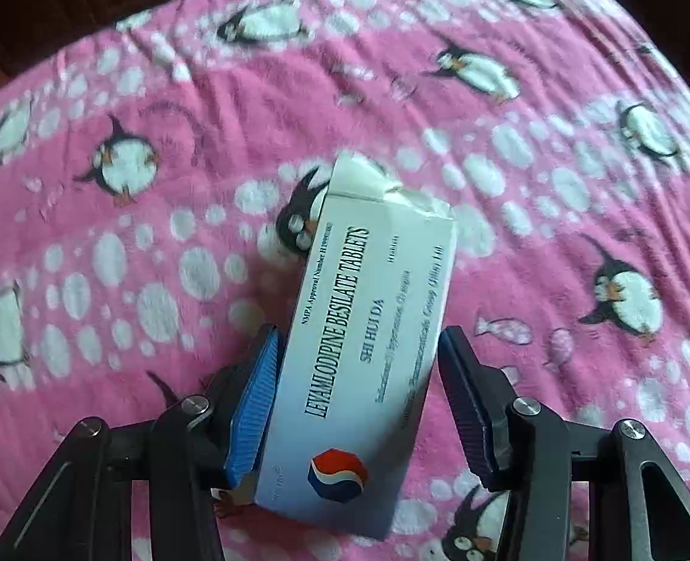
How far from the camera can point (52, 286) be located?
0.140m

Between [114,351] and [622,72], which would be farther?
[622,72]

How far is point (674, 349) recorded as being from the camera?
0.420ft

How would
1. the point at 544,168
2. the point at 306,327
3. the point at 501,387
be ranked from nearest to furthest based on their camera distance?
1. the point at 501,387
2. the point at 306,327
3. the point at 544,168

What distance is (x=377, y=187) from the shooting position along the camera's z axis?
11.3 cm

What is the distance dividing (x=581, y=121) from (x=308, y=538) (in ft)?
0.770

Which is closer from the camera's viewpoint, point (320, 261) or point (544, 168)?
point (320, 261)

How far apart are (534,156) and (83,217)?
22.0 cm

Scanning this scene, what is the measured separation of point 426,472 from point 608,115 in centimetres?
20.8

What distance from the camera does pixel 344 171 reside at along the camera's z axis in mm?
114

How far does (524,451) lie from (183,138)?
0.179 metres

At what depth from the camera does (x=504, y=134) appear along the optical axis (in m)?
0.158

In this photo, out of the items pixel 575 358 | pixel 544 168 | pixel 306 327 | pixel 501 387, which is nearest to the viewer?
pixel 501 387

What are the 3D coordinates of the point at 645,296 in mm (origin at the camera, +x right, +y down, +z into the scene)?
(141, 11, 136)

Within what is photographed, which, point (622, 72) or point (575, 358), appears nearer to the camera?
point (575, 358)

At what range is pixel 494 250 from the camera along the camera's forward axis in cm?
14.4

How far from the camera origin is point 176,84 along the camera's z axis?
16.6 centimetres

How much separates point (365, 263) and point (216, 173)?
0.286 ft

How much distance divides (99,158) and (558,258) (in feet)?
0.740

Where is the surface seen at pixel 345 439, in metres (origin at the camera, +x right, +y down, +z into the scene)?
(0.000, 0.045, 0.100)

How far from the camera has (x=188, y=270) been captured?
142 millimetres

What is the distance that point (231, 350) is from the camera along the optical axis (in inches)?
5.30

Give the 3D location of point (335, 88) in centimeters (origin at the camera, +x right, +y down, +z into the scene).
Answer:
(-0.5, -9.2, 16.4)
